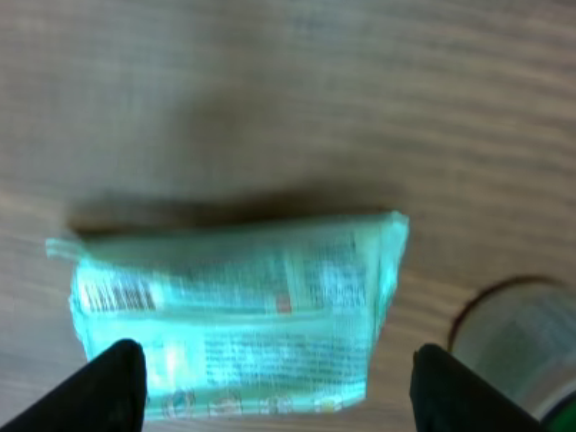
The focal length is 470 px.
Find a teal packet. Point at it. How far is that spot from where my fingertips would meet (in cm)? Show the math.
Where the fingertips would meet: pixel (282, 365), depth ~ 9.5 cm
Teal packet: pixel (250, 303), depth ~ 15.6 cm
Forward = object depth - fingertip depth = 15.6 - 9.5 = 6.1 cm
Right of the fingertips ~ -1.1 cm
Down from the fingertips ~ 0.2 cm
Total distance = sqrt(forward**2 + right**2 + down**2) = sqrt(6.1**2 + (-1.1)**2 + 0.2**2) = 6.2 cm
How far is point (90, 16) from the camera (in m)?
0.152
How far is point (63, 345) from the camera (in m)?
0.193
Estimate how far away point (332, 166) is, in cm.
17.6
